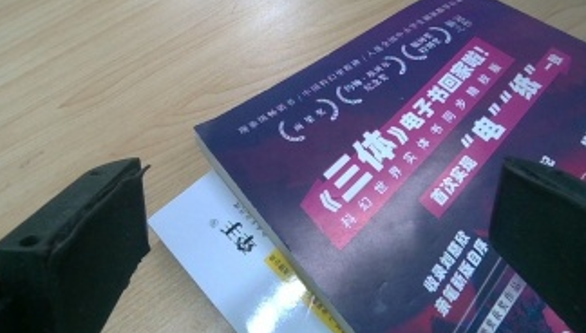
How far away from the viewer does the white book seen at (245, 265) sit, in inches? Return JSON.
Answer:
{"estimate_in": 6.0}
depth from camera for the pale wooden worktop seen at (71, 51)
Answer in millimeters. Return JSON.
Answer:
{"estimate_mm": 253}
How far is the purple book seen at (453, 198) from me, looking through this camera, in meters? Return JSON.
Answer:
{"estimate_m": 0.149}
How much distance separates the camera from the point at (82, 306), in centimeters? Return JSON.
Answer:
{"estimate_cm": 6.7}
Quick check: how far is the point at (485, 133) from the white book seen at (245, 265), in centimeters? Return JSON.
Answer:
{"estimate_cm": 11.1}
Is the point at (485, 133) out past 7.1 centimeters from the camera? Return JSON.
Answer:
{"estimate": true}
